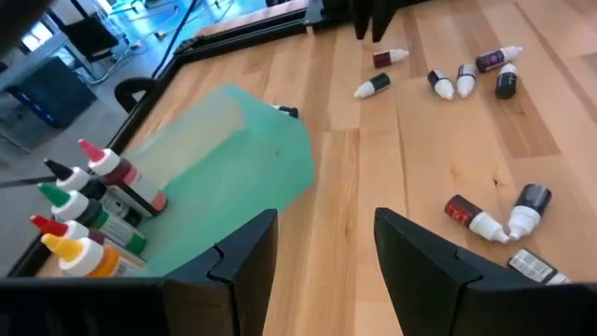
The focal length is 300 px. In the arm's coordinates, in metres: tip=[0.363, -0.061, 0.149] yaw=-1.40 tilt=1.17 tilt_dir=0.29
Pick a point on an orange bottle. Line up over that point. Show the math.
Orange bottle: at (90, 260)
Going straight down, the gripper lands: below the picture
Gap right in the picture: about -0.200 m
Gap up in the picture: about 0.054 m
Picture right, in the arm's axes = (cos(yaw), sin(yaw)) = (cos(-1.40), sin(-1.40)) = (0.170, -0.985)
Picture up, in the arm's axes = (-sin(yaw), cos(yaw)) = (0.985, 0.170)
Move = gap right * picture right + gap up * picture up = -0.200 * (0.170, -0.985) + 0.054 * (0.985, 0.170) = (0.019, 0.206) m
New position = tip + move = (0.363, -0.061) + (0.019, 0.206) = (0.382, 0.145) m
Length of the move = sqrt(0.019^2 + 0.206^2) = 0.207 m
Lined up to begin with (within 0.02 m)? 0.207 >= 0.02, so no
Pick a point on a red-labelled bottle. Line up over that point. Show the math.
Red-labelled bottle: at (133, 188)
Going straight down, the gripper lands: below the picture
Gap right in the picture: about -0.235 m
Gap up in the picture: about 0.167 m
Picture right, in the arm's axes = (cos(yaw), sin(yaw)) = (cos(-1.40), sin(-1.40)) = (0.170, -0.985)
Picture up, in the arm's axes = (-sin(yaw), cos(yaw)) = (0.985, 0.170)
Move = gap right * picture right + gap up * picture up = -0.235 * (0.170, -0.985) + 0.167 * (0.985, 0.170) = (0.125, 0.260) m
New position = tip + move = (0.363, -0.061) + (0.125, 0.260) = (0.488, 0.199) m
Length of the move = sqrt(0.125^2 + 0.260^2) = 0.288 m
Lined up to begin with (within 0.02 m)? 0.288 >= 0.02, so no
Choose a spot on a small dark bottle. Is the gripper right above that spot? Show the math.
Small dark bottle: at (508, 77)
Going straight down, the gripper lands: below the picture
Gap right in the picture: about 0.187 m
Gap up in the picture: about 0.233 m
Picture right, in the arm's axes = (cos(yaw), sin(yaw)) = (cos(-1.40), sin(-1.40)) = (0.170, -0.985)
Picture up, in the arm's axes = (-sin(yaw), cos(yaw)) = (0.985, 0.170)
Move = gap right * picture right + gap up * picture up = 0.187 * (0.170, -0.985) + 0.233 * (0.985, 0.170) = (0.261, -0.145) m
New position = tip + move = (0.363, -0.061) + (0.261, -0.145) = (0.624, -0.206) m
Length of the move = sqrt(0.261^2 + (-0.145)^2) = 0.299 m
Lined up (within 0.02 m)? 0.299 >= 0.02, so no
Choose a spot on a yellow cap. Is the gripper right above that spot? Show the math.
Yellow cap: at (67, 247)
Going straight down, the gripper lands: below the picture
Gap right in the picture: about -0.209 m
Gap up in the picture: about 0.058 m
Picture right, in the arm's axes = (cos(yaw), sin(yaw)) = (cos(-1.40), sin(-1.40)) = (0.170, -0.985)
Picture up, in the arm's axes = (-sin(yaw), cos(yaw)) = (0.985, 0.170)
Move = gap right * picture right + gap up * picture up = -0.209 * (0.170, -0.985) + 0.058 * (0.985, 0.170) = (0.022, 0.216) m
New position = tip + move = (0.363, -0.061) + (0.022, 0.216) = (0.385, 0.155) m
Length of the move = sqrt(0.022^2 + 0.216^2) = 0.217 m
Lined up (within 0.02 m)? 0.217 >= 0.02, so no
